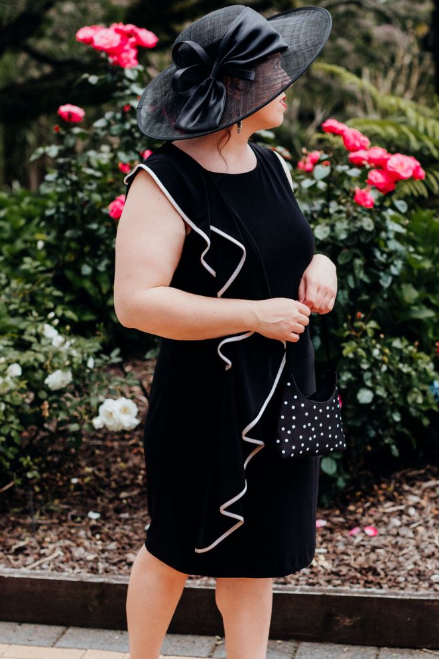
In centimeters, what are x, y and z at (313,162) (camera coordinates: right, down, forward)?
(37, -66, 374)

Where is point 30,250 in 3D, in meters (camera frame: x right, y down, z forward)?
(-0.99, -0.42, 5.03)

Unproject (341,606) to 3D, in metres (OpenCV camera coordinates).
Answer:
(0.37, 0.84, 2.86)

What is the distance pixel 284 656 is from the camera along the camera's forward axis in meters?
2.83

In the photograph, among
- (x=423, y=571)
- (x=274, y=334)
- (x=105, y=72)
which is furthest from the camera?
(x=105, y=72)

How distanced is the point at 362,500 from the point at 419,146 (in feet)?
6.76

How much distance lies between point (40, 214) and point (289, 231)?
328 centimetres

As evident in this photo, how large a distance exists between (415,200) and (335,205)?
54.3 inches

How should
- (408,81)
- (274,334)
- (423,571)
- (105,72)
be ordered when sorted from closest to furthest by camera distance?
1. (274,334)
2. (423,571)
3. (105,72)
4. (408,81)

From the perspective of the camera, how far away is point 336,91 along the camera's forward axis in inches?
501

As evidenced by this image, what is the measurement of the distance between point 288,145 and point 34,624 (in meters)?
8.45

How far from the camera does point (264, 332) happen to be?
2.04 m

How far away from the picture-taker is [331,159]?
3.70 metres

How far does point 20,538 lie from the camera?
346cm

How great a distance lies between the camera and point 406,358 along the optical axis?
3695 mm

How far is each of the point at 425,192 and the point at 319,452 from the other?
2.68m

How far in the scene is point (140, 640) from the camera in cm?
228

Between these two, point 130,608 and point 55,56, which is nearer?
point 130,608

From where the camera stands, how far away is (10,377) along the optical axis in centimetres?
354

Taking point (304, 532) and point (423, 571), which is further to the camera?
point (423, 571)

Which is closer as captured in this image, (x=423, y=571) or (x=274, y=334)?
(x=274, y=334)

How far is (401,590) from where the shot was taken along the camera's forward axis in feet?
9.84

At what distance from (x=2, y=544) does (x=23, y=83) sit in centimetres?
919
